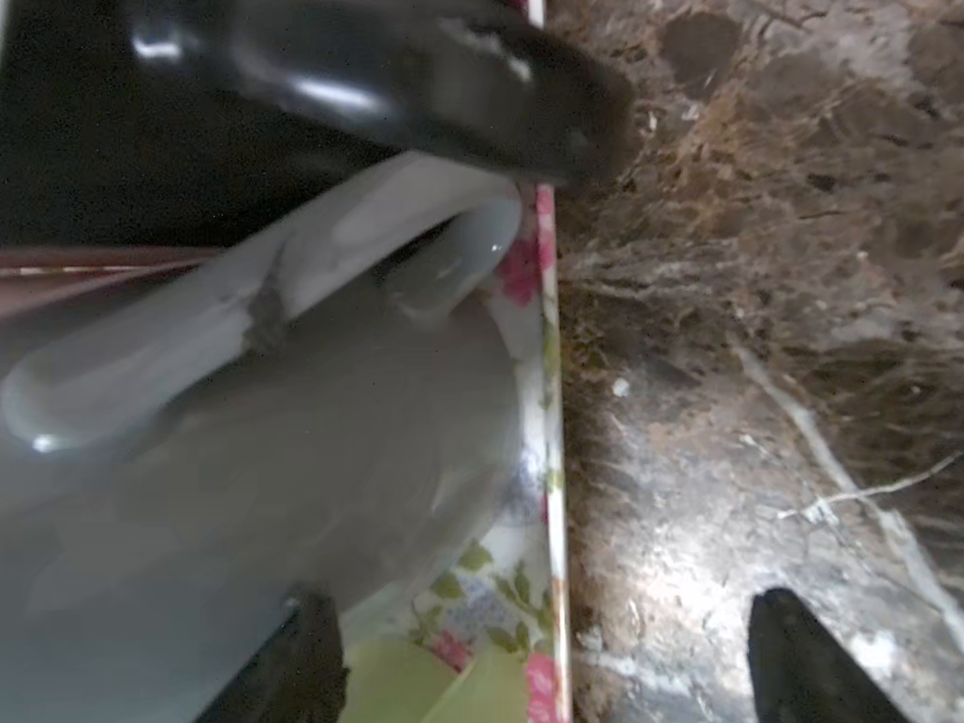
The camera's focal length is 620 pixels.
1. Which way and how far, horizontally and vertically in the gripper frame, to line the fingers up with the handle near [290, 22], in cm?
Left by 2.6 cm, then up by 8.1 cm
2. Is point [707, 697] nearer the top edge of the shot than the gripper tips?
No
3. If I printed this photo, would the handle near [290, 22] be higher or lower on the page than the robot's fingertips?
Higher
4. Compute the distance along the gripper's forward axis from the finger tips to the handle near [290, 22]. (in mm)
Approx. 6 mm
